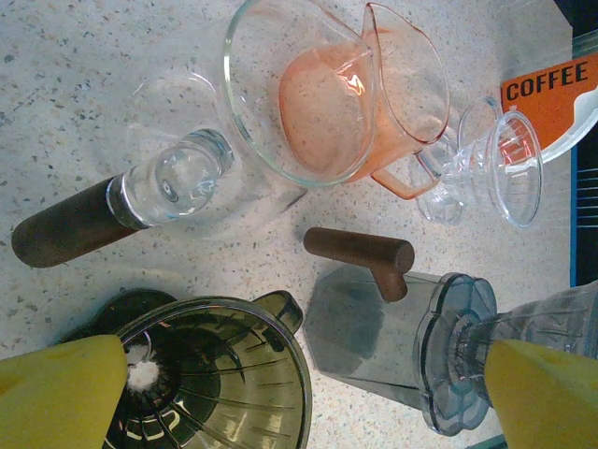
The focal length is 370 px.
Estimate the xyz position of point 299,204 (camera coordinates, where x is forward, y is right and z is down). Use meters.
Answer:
(0.273, 0.000, -0.015)

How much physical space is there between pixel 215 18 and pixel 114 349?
222 millimetres

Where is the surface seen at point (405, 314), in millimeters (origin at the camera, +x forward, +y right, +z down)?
(213, 62, 53)

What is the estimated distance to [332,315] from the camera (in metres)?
0.256

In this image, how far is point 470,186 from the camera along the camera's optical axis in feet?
1.074

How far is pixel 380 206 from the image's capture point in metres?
0.330

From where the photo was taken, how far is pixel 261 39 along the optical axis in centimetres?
25.8

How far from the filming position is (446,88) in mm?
242

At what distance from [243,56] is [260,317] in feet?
0.600

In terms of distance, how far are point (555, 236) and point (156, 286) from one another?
0.646m

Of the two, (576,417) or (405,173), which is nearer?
(576,417)

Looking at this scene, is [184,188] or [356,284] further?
[356,284]

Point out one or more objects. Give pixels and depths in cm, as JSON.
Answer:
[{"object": "grey vessel", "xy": [402, 327], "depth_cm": 20.9}, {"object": "dark dripper", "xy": [225, 375], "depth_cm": 18.7}, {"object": "box marked COFFEE", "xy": [551, 94], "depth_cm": 44.3}]

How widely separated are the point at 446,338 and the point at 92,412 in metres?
0.180

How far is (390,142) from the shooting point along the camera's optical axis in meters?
0.223

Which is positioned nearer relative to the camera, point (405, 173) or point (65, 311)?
point (65, 311)

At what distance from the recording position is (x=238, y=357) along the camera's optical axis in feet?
0.586

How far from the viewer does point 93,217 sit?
0.391 feet
